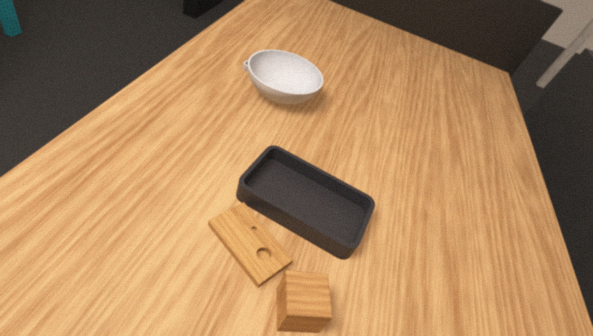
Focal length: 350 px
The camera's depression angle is 44 degrees.
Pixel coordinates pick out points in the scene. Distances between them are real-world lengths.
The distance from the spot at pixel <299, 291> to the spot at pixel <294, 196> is 5.7 in.
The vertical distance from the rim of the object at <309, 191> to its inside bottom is 0.8 in.
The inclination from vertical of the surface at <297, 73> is 40 degrees.
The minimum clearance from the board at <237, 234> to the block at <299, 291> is 0.5 in.
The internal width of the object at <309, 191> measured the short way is 3.1 in.
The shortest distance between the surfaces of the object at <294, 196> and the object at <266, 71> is 3.9 in.
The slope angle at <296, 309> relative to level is 0 degrees.
